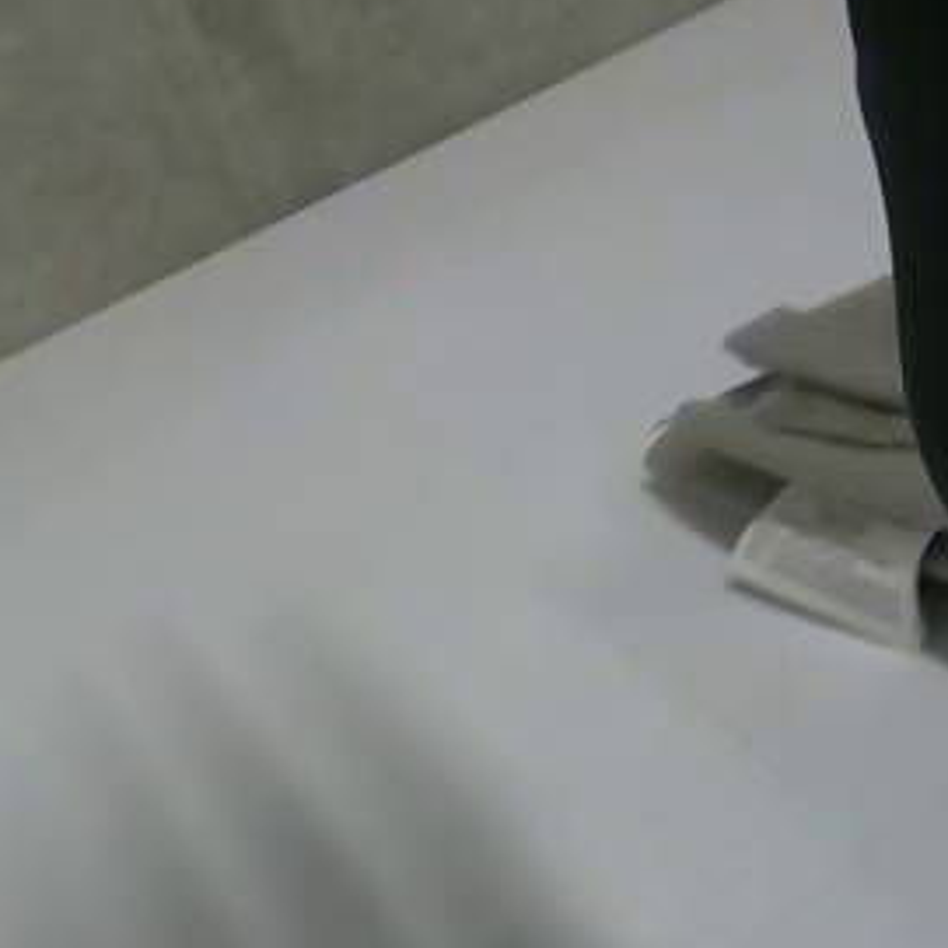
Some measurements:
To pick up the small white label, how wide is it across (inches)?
0.9 inches
